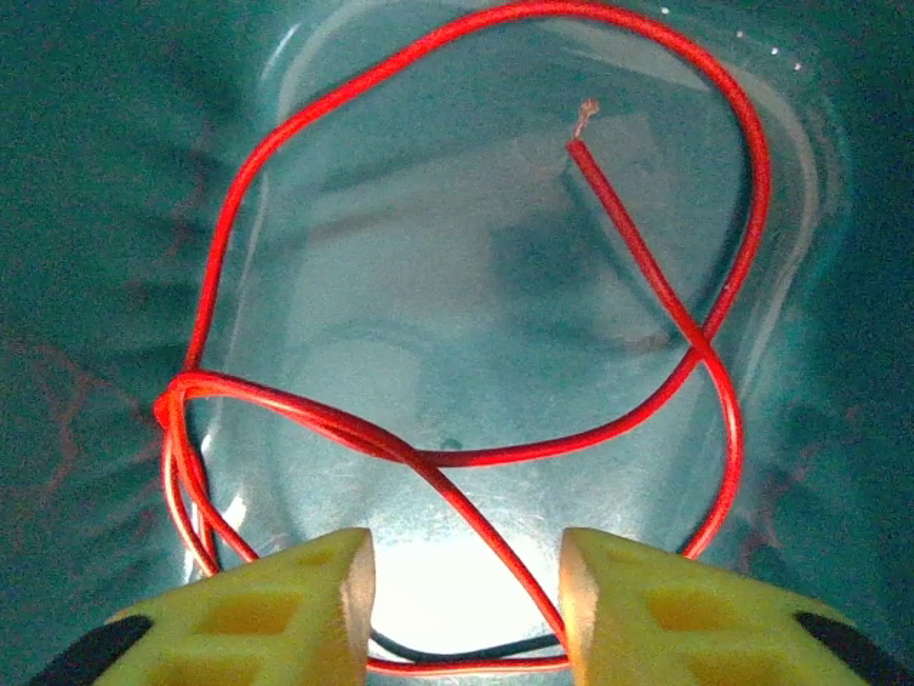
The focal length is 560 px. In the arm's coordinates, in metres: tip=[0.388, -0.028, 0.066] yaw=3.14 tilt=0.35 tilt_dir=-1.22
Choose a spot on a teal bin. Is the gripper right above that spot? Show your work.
Teal bin: pixel (426, 279)
Going straight down, the gripper lands at: (490, 464)
Offset right in the picture ≈ -0.015 m
Offset up in the picture ≈ 0.046 m
Picture right, in the arm's axes = (cos(yaw), sin(yaw)) = (cos(3.14), sin(3.14)) = (-1.000, 0.002)
Picture up, in the arm's axes = (-sin(yaw), cos(yaw)) = (-0.002, -1.000)
Move = offset right × picture right + offset up × picture up = -0.015 × (-1.000, 0.002) + 0.046 × (-0.002, -1.000) = (0.015, -0.046) m
New position = tip + move = (0.388, -0.028) + (0.015, -0.046) = (0.403, -0.074) m
Distance to move = √(0.015² + (-0.046)²) = 0.048 m
Lined up (within 0.02 m)? 0.048 ≥ 0.02, so no
